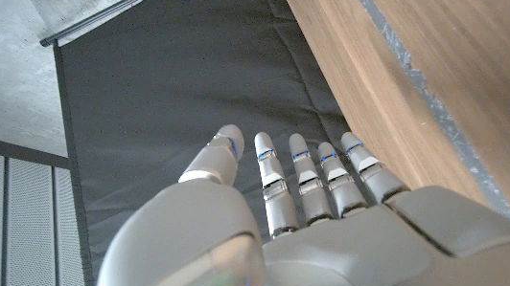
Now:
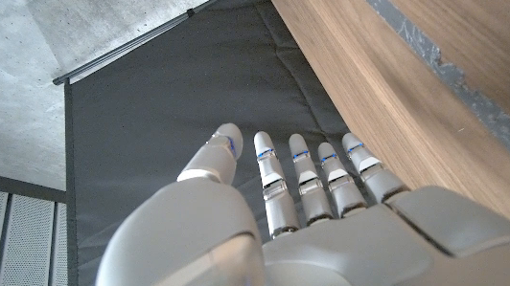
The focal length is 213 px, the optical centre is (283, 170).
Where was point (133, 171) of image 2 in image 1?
[133, 140]
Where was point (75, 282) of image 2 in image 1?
[86, 240]
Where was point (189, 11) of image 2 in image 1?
out of view
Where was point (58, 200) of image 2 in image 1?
[57, 165]
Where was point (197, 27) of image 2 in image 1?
out of view
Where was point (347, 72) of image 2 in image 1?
[339, 56]
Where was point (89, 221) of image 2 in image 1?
[94, 186]
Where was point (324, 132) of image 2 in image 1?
[317, 110]
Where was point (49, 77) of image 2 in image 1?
[35, 37]
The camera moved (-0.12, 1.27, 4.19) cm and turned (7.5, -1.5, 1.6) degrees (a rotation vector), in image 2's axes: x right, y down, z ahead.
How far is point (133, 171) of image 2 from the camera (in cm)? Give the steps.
Match in image 1: (133, 140)
Lens distortion: small
Without the rotation = (133, 140) rotated by (-7.5, 1.5, -1.6) degrees = (142, 172)
Parallax in x = 142 - 133 = 9 px, too small to triangulate
Estimated depth ≈ 62.1 cm
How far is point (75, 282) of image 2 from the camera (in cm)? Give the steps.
Match in image 1: (86, 240)
Lens distortion: small, but non-square pixels can throw off triangulation
Estimated depth ≈ 56.9 cm
